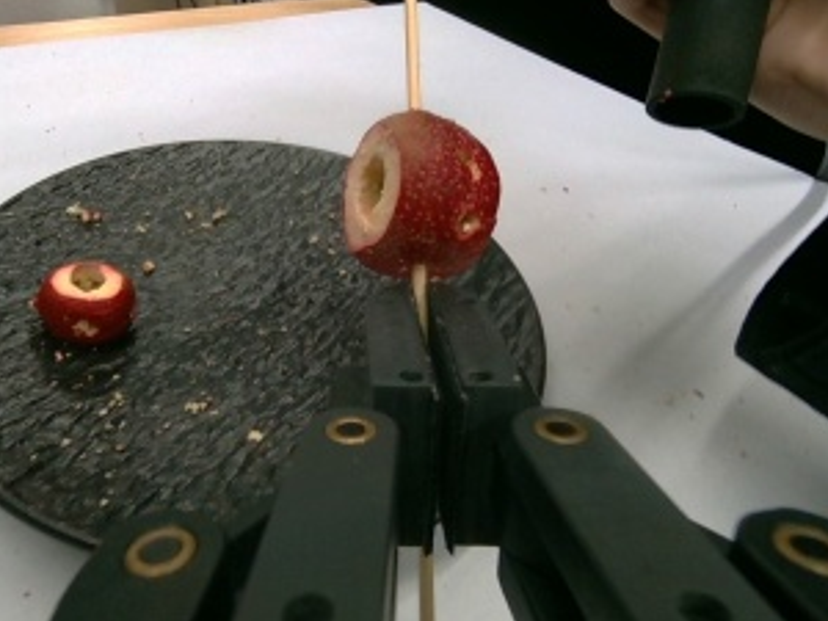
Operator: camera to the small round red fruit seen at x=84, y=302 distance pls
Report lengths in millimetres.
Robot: about 187 mm
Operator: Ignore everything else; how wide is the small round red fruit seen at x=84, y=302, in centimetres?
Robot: about 3.0 cm
